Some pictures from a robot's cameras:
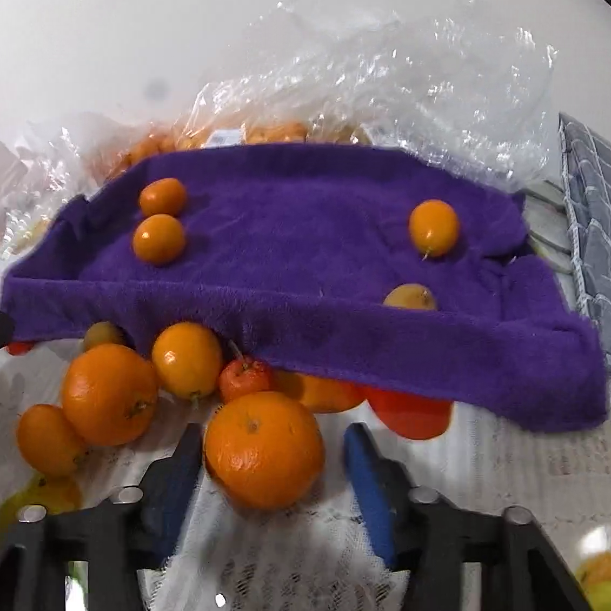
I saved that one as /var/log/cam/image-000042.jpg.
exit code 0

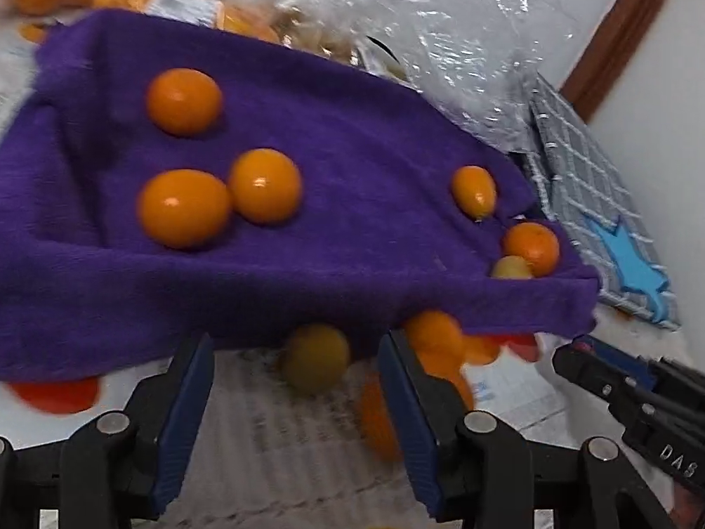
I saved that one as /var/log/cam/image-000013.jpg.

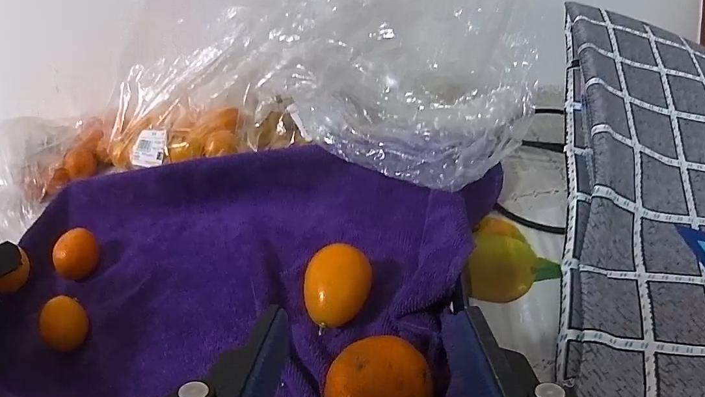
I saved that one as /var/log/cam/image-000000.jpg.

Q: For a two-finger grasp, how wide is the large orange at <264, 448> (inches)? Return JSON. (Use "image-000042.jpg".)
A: {"value_in": 1.6}
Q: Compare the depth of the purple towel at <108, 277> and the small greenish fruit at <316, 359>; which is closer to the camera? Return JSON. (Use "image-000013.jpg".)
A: {"value": "purple towel"}
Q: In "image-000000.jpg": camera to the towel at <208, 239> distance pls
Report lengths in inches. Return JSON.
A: {"value_in": 10.0}
